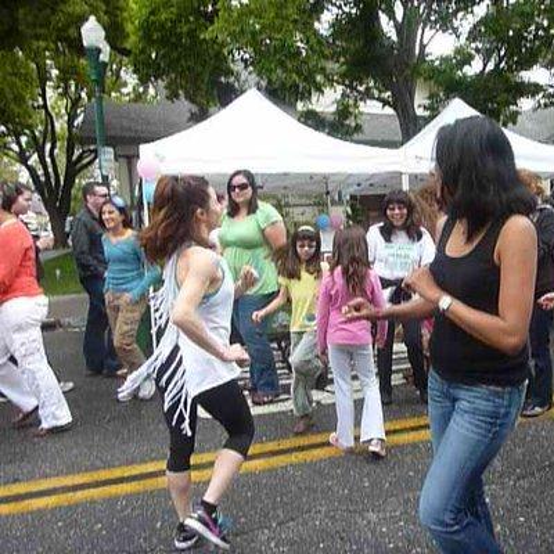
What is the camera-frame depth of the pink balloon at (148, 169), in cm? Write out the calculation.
Edges: (136, 169), (160, 169)
True size across the line of sight ≈ 24.3 cm
Apparent size = 160 - 136 = 24 px
Focal length ≈ 750 px
Distance = focal length × true size / apparent size = 750 × 24.3 / 24 = 759.4 cm
